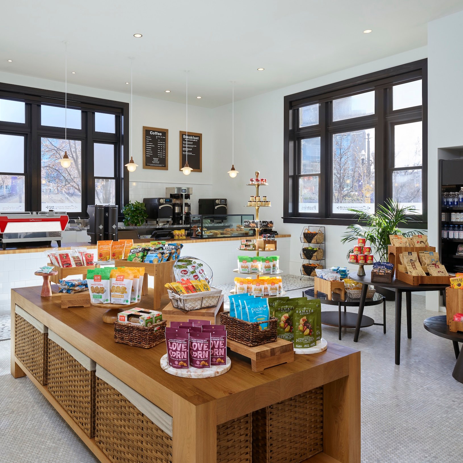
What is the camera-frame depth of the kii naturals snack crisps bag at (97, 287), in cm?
242.4
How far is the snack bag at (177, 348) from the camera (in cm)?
155.7
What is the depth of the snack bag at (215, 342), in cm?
156.5
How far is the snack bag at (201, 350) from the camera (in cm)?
155.0
